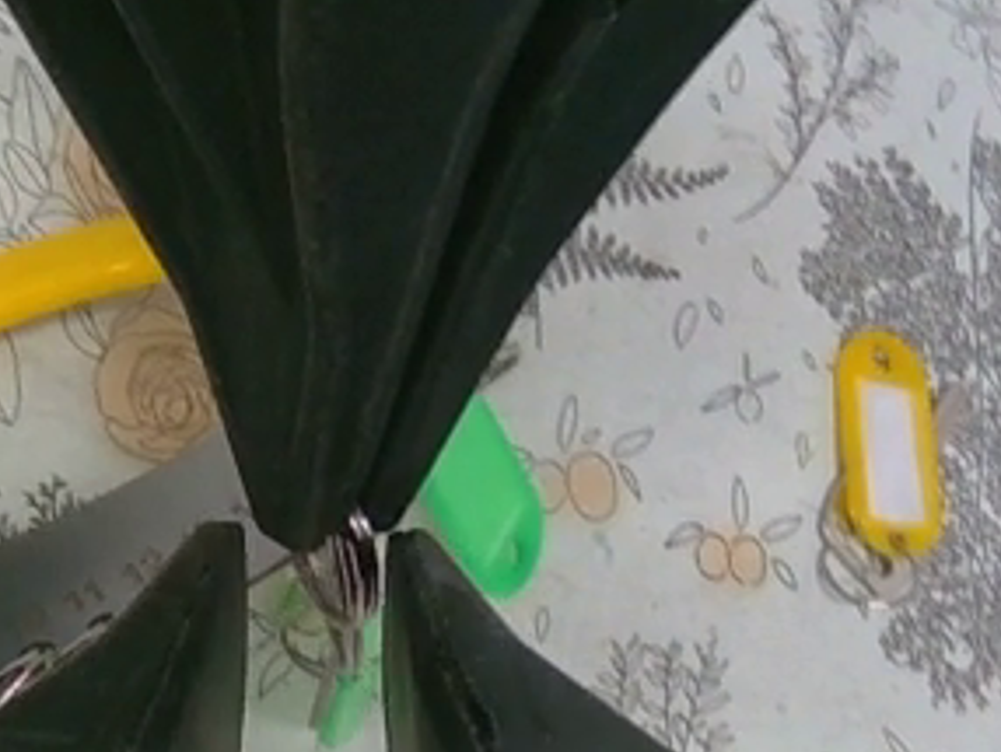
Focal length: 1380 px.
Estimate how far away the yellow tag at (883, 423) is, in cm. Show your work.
Real size ~ 4.7 cm
Edge pixels: (875, 333), (897, 556)
Apparent size = sqrt((897 - 875)**2 + (556 - 333)**2) = 224 px
Depth = focal length * real size / apparent size = 1380 * 4.7 / 224 = 29.0 cm
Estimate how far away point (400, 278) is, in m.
0.112
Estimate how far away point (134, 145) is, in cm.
13.8
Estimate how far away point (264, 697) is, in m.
0.228
